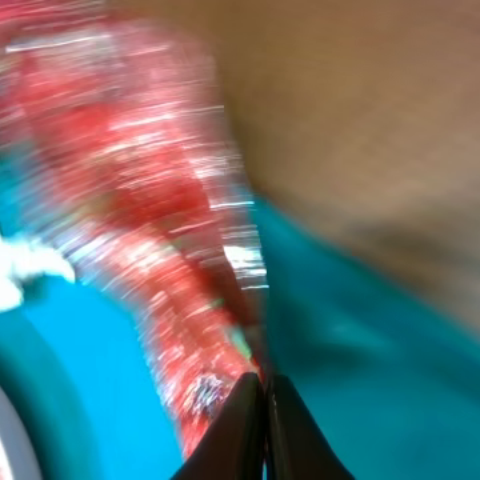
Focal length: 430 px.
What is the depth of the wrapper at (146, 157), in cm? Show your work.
True size ≈ 8.8 cm
Endpoints: (40, 236), (219, 104)
Apparent size = √((219 - 40)² + (236 - 104)²) = 222 px
Distance from the camera = focal length · true size / apparent size = 430 · 8.8 / 222 = 17.0 cm
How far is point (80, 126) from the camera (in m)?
0.169
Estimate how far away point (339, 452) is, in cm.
13.5
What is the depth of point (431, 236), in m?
0.139
